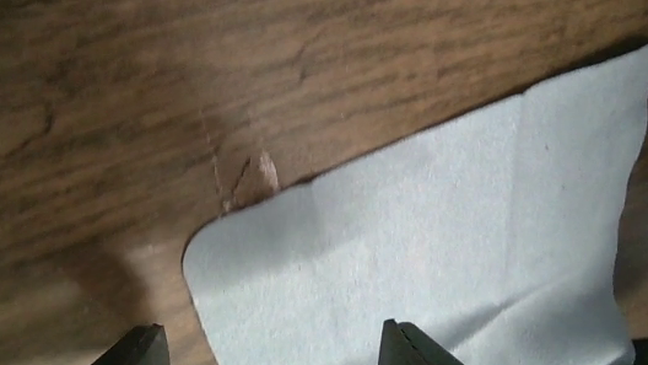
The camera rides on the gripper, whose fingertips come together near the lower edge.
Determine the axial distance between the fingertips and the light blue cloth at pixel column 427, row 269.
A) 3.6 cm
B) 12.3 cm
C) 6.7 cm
A

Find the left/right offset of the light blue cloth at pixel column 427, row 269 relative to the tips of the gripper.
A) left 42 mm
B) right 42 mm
B

